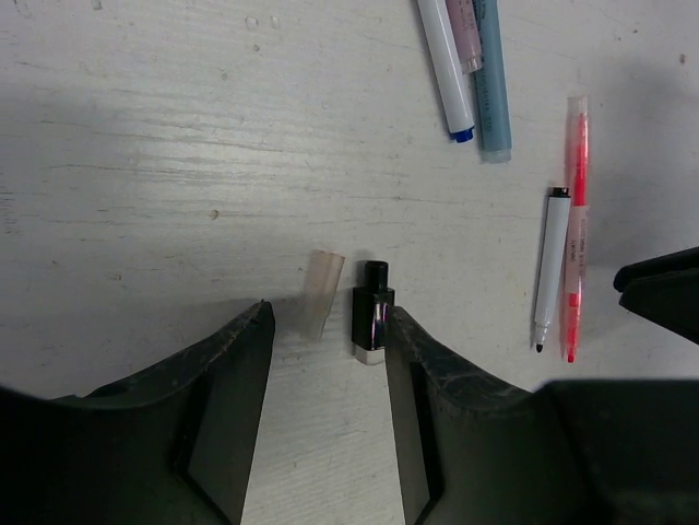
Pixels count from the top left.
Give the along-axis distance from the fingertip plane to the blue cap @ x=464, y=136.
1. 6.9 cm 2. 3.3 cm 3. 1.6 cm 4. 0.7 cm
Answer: 1
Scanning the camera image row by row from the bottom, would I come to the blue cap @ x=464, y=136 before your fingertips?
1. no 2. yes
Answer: 1
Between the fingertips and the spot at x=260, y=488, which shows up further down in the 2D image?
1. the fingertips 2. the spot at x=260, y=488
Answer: 2
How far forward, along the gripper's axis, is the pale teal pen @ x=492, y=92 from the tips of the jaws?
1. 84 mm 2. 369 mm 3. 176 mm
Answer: 1
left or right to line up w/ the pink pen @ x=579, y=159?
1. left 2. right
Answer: 2
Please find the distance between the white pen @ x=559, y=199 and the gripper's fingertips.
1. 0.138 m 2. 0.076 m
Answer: 1
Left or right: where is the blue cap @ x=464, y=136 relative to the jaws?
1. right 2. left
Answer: 1
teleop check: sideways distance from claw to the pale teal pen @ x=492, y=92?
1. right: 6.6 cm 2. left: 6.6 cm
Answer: 1
